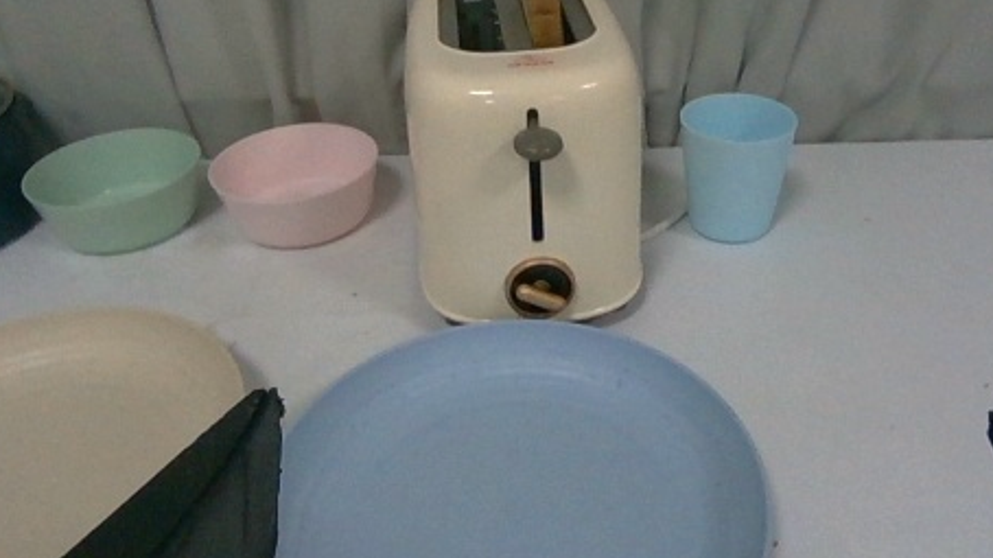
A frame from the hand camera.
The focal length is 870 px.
[request] How much lateral travel brings the tool tip in line with the cream plate at (9, 462)? Tell me briefly.
[reply] About 27.3 cm to the left.
[request] Should the jaws be shifted right to match up with the blue plate at (515, 519)? (yes/no)
[reply] no
[request] how far forward along the tool axis is the blue plate at (515, 519) relative to the finger tips
Tell me briefly.
[reply] Still 19.6 cm.
